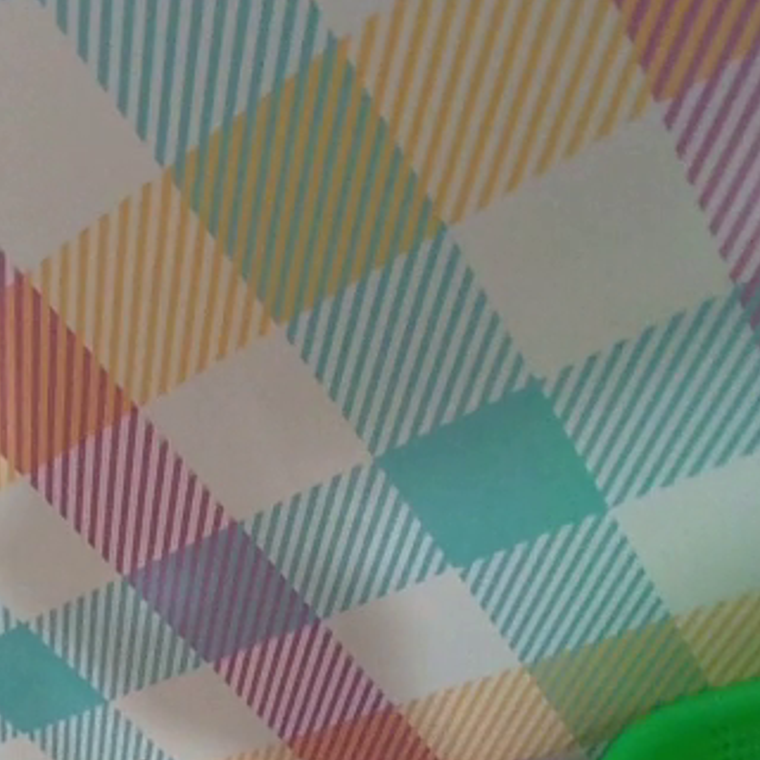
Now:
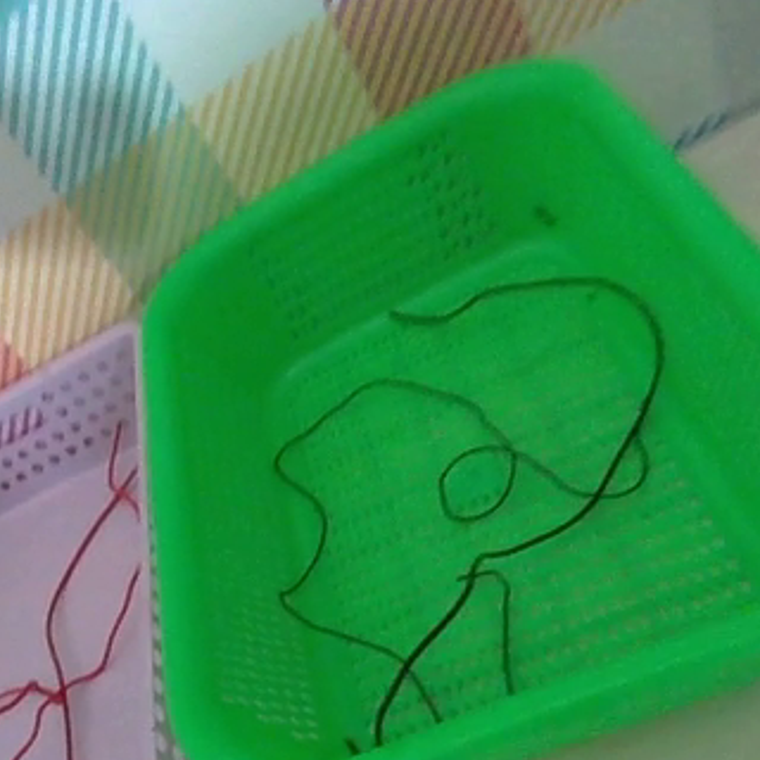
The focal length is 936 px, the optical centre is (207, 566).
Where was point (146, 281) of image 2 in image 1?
[587, 734]
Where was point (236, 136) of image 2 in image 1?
[717, 639]
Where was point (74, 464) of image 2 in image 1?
out of view
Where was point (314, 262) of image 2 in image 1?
out of view
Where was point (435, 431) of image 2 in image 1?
out of view
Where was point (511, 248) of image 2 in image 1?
out of view
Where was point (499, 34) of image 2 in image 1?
out of view
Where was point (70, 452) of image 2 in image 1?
out of view
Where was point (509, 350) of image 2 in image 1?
out of view
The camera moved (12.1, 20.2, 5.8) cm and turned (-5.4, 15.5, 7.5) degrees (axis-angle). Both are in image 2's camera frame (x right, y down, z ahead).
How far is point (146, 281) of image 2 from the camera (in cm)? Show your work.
Match in image 1: (587, 734)
Lens distortion: small
With the camera's turn undone = (587, 734) rotated by (5.4, -15.5, -7.5) degrees = (325, 605)
Shift in y = 605 - 281 = 324 px
Pixels from centre = 605 - 566 = 39 px
Depth = (focal length * move down - pixels from centre * move ahead) / shift = (936 * 20.2 - 39 * 5.8) / 324 = (18907.2 - 226.2) / 324 = 18681 / 324 = 57.7 cm
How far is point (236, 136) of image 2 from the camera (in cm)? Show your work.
Match in image 1: (717, 639)
Lens distortion: small
With the camera's turn undone = (717, 639) rotated by (5.4, -15.5, -7.5) degrees = (424, 503)
Shift in y = 503 - 136 = 367 px
Pixels from centre = 503 - 566 = -63 px
Depth = (focal length * move down - pixels from centre * move ahead) / shift = (936 * 20.2 - (-63) * 5.8) / 367 = (18907.2 - (-365.4)) / 367 = 19272.6 / 367 = 52.5 cm
